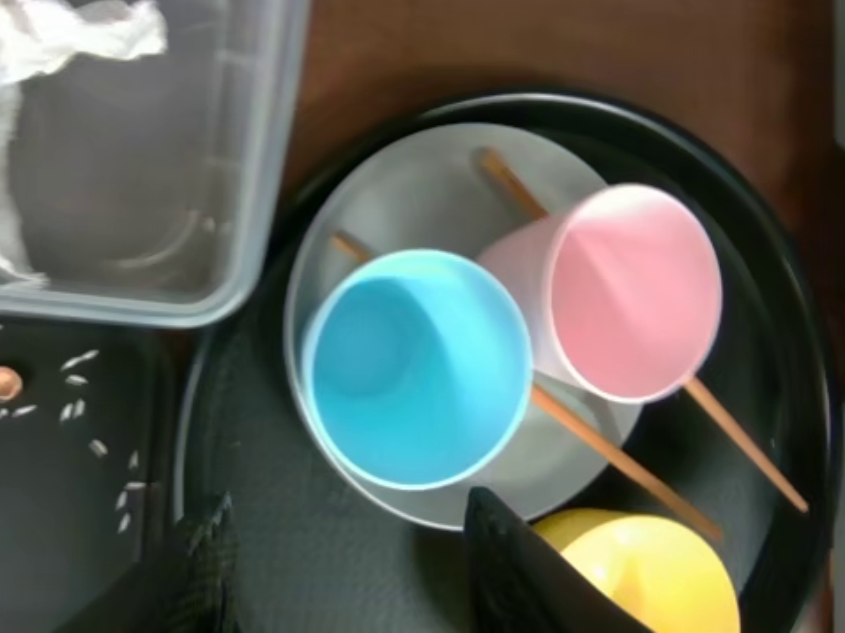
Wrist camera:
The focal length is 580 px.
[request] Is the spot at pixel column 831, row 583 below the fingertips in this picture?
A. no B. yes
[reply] B. yes
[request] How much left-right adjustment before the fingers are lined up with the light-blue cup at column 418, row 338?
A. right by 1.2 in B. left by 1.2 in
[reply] A. right by 1.2 in
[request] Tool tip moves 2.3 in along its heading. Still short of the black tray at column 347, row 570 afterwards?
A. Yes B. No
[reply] A. Yes
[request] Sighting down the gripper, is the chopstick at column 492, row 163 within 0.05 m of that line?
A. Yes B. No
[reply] B. No
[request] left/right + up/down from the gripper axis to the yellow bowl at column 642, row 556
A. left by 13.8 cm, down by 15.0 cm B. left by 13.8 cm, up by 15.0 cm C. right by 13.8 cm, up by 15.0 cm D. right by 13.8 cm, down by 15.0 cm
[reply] D. right by 13.8 cm, down by 15.0 cm
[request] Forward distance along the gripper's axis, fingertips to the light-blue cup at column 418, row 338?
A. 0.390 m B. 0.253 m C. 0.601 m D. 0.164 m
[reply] D. 0.164 m
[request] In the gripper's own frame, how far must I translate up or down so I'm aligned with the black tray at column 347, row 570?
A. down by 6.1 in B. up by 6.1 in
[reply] A. down by 6.1 in
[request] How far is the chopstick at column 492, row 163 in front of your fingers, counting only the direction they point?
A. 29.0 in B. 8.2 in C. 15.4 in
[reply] B. 8.2 in
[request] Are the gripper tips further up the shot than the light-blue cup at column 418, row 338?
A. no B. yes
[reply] A. no
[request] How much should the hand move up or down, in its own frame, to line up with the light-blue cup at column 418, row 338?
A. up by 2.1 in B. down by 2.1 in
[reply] B. down by 2.1 in
